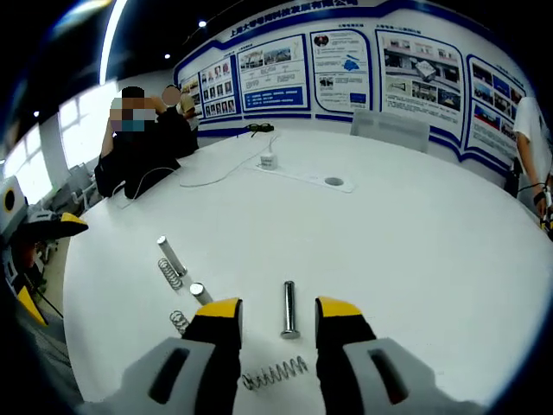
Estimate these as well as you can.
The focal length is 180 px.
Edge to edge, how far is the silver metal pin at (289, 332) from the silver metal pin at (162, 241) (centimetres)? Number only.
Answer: 12.1
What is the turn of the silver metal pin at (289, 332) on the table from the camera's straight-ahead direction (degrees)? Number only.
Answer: 1
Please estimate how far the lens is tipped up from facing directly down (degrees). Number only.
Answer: 57
